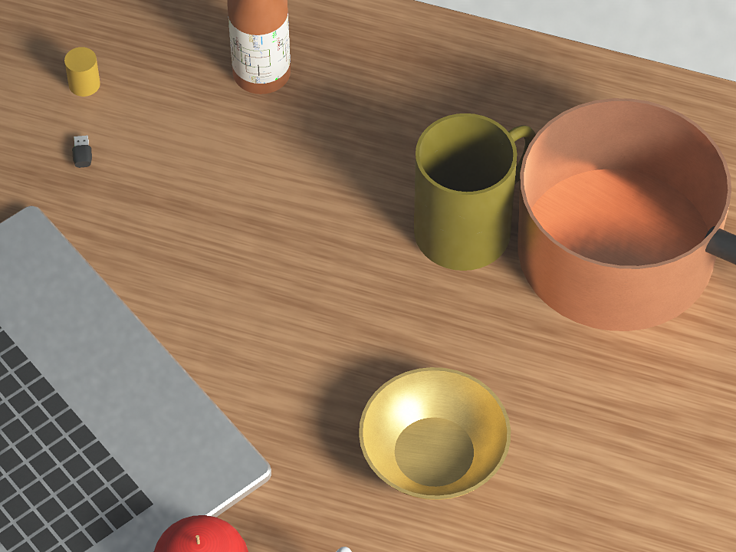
depth reading for the bowl at [435, 433] ... 195 centimetres
the pot at [622, 213] camera range ... 207 centimetres
the bowl at [435, 433] to the cylinder at [82, 71] straight line ... 46 centimetres
the mug at [466, 167] / the pot at [622, 213] distance ... 14 centimetres
3D distance between pixel [81, 82] and pixel [482, 492] ... 52 centimetres
straight-line distance pixel [499, 139] to pixel [12, 541] ... 51 centimetres
